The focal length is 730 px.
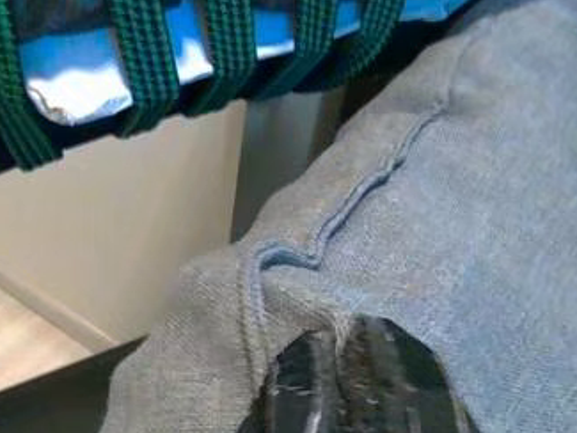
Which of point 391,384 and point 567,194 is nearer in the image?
point 391,384

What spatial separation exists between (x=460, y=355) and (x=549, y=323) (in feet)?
0.095

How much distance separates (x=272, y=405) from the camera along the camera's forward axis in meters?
0.085

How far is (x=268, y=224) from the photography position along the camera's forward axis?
0.158m

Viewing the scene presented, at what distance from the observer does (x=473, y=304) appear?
14.0 cm

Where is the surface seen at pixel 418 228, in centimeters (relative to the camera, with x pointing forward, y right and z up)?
(15.5, 2.7, -0.3)

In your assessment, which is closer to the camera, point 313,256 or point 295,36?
point 313,256

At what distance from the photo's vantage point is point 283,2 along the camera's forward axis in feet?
0.676

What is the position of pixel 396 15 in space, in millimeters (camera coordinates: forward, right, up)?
(232, 34, 64)

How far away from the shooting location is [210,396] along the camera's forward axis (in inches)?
4.49

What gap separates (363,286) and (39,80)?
101mm

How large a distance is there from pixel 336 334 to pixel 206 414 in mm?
24

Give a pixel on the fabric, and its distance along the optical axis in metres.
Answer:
[451,245], 0.152 metres

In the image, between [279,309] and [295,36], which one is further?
[295,36]

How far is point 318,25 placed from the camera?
0.703 ft

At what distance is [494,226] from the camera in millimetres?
164

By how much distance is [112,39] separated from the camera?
18.4 cm

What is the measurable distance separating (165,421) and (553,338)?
0.254 feet
